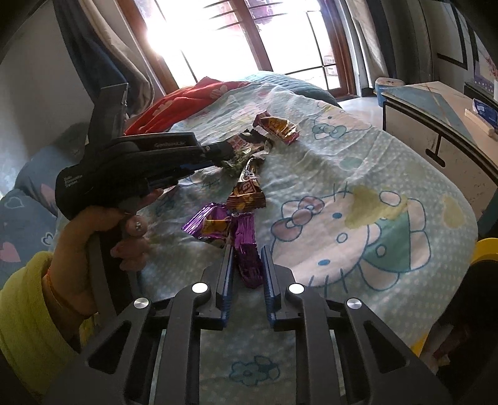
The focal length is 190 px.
Is the purple wrapper at pixel (244, 236) or is the red blanket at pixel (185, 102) the farther one from the camera?
the red blanket
Tell me how long the purple wrapper at pixel (244, 236) is, end to end. In centimeters, please.
4.8 centimetres
Let's figure out how wide the purple wrapper at pixel (244, 236) is. In centimeters, please.
1.2 centimetres
What is the direct line distance between the red blanket at pixel (185, 102) and the purple wrapper at pixel (244, 236)? In centimeters, please.
46.5 centimetres
